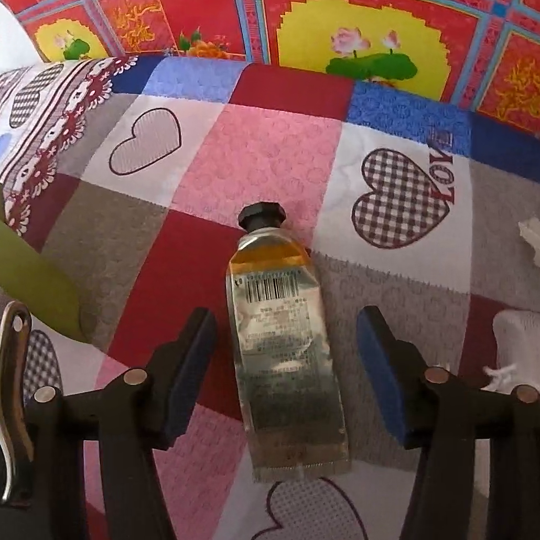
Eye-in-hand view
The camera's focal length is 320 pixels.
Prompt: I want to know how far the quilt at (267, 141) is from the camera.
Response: Somewhere near 17.1 cm.

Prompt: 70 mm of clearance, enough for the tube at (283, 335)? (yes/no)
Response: Yes

